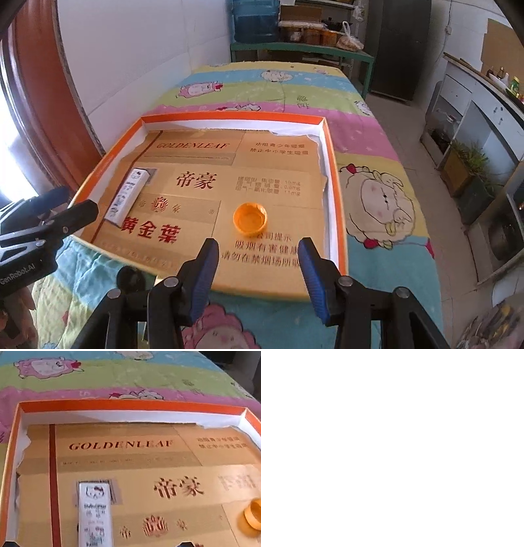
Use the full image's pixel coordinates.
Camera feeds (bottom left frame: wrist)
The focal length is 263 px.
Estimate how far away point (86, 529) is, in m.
0.185
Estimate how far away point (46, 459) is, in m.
0.250
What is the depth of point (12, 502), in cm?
19.9
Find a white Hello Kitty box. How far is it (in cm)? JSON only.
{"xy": [94, 529], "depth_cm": 18.6}
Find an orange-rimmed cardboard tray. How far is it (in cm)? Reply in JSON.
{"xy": [130, 406], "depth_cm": 29.5}
